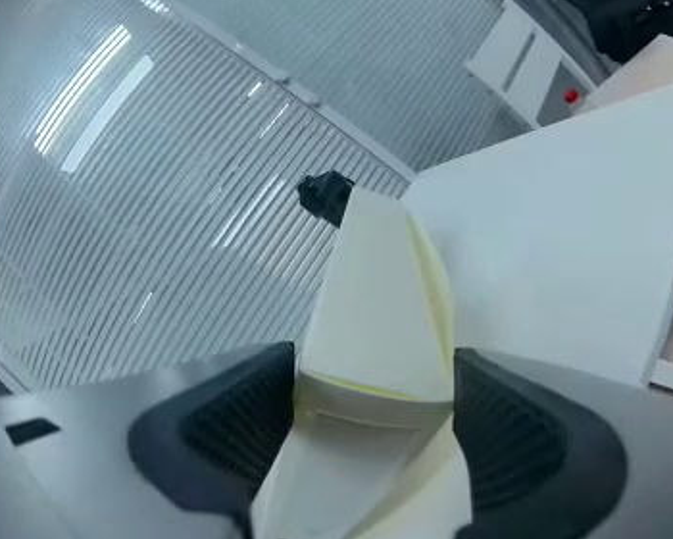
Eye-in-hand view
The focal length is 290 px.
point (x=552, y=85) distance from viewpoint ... 678 mm
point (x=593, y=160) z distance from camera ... 208 mm
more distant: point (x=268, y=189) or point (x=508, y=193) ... Point (x=268, y=189)
